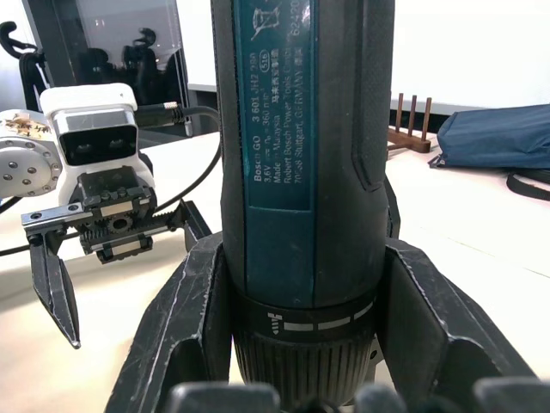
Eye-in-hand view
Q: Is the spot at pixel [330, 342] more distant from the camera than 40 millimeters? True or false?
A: true
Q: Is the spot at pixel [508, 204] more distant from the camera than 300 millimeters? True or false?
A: true
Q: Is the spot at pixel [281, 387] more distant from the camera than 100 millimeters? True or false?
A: false
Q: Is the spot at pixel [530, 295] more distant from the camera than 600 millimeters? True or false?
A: false
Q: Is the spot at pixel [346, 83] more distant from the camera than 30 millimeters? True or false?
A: true
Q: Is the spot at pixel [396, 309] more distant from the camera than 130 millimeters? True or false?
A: false
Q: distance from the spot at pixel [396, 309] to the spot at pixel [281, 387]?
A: about 32 millimeters
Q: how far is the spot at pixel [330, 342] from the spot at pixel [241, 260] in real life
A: about 26 millimeters
